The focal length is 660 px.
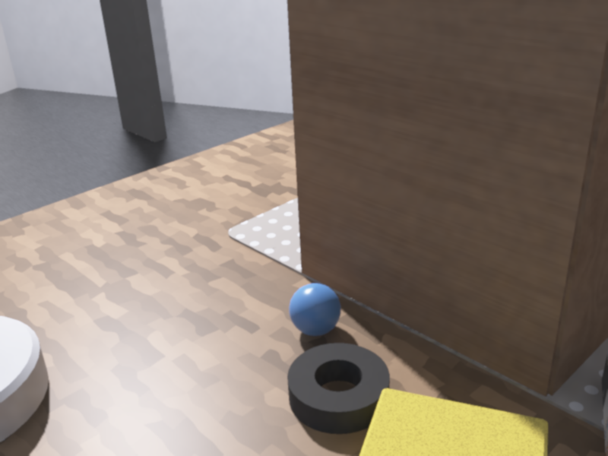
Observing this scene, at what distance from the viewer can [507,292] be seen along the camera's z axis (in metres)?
0.428

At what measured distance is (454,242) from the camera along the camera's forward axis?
0.445 meters

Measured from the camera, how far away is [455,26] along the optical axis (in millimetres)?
384

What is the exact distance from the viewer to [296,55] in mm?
490

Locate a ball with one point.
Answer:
[315,309]

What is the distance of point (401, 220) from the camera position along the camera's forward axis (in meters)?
0.473

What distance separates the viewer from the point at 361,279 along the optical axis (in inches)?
20.83

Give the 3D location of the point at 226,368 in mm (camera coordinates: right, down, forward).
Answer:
(-57, 102, 479)

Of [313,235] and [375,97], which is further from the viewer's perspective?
[313,235]

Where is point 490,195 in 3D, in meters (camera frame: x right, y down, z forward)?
(0.116, -0.020, 0.410)

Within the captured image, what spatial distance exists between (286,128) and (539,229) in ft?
1.909

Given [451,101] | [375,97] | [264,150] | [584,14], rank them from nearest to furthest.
[584,14]
[451,101]
[375,97]
[264,150]

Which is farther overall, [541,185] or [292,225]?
[292,225]

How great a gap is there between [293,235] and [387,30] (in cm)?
27.1

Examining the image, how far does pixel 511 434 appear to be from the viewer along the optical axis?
0.369 meters

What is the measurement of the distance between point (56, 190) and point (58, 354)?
247.0 cm

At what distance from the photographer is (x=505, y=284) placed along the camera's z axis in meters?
0.426

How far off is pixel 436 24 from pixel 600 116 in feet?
0.360
